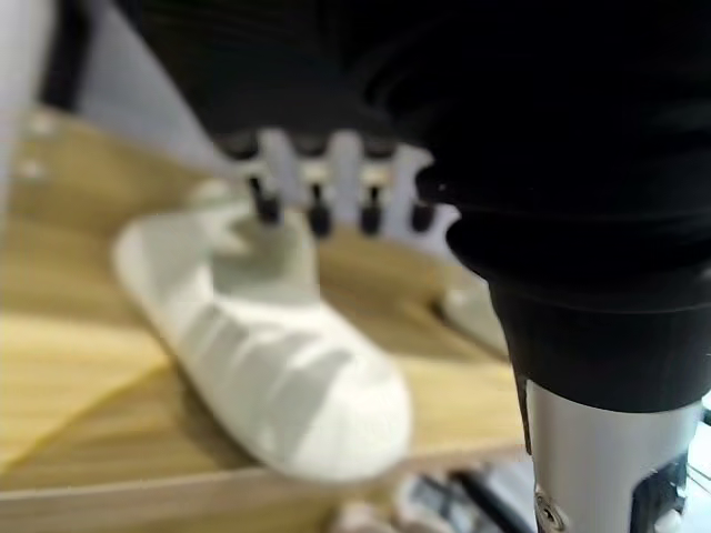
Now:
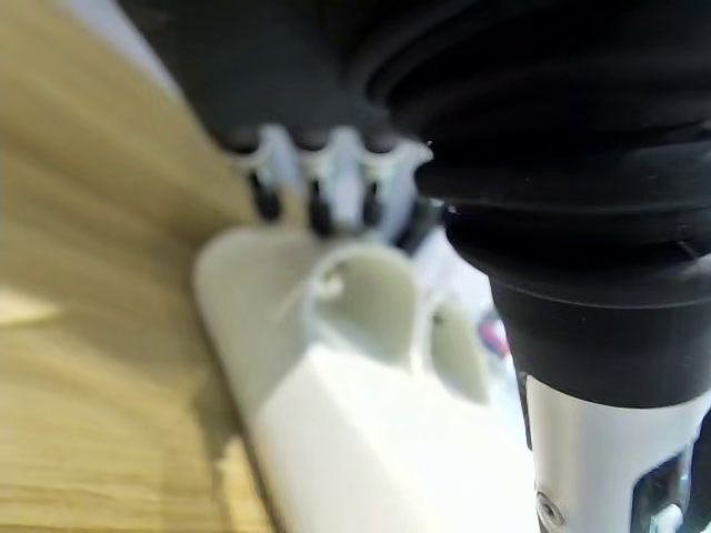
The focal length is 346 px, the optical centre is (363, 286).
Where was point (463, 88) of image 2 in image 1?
on the gripper
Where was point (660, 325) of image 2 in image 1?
on the gripper
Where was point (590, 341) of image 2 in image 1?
on the gripper
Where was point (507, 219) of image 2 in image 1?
on the gripper
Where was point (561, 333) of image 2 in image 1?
on the gripper
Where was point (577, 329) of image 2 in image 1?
on the gripper
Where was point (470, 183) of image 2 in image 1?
on the gripper
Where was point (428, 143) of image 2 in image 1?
on the gripper
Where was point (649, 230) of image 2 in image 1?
on the gripper
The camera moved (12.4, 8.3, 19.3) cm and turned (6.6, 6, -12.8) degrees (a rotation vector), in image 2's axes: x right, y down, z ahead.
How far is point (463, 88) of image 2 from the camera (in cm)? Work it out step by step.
Same point in image 1: it moves with the camera, so can't triangulate
Depth by eye: about 5.9 cm
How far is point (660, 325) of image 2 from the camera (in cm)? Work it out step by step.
Same point in image 1: it moves with the camera, so can't triangulate
Depth by eye: about 6.8 cm
